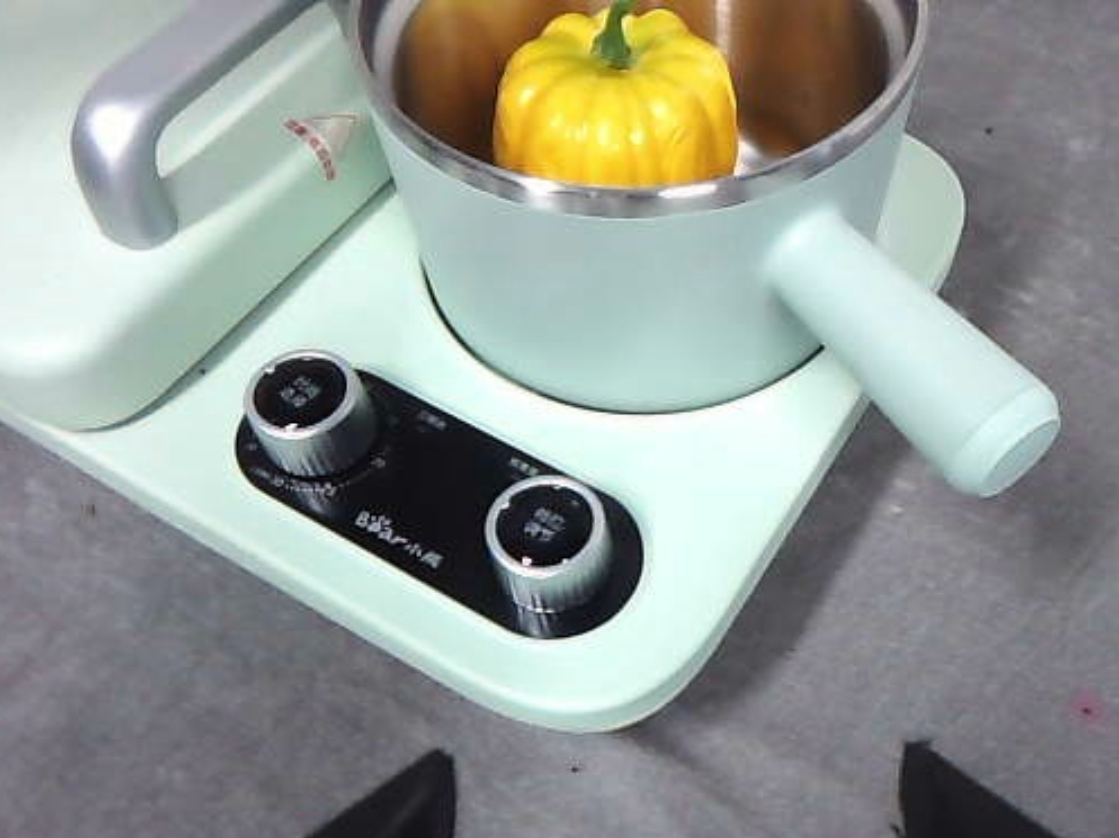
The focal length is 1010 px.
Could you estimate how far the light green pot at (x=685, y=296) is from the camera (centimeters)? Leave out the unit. 26.9
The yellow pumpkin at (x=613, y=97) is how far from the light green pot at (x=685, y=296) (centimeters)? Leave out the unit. 8.4
